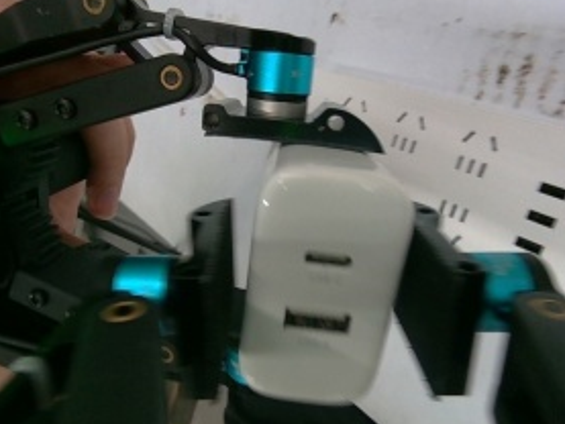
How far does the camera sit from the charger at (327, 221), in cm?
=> around 8.3 centimetres
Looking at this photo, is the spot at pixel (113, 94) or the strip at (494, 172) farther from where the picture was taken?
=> the strip at (494, 172)
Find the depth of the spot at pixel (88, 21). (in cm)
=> around 10.1 centimetres
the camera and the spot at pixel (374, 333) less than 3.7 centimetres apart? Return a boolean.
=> false
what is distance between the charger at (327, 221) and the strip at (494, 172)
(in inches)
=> around 7.0 inches
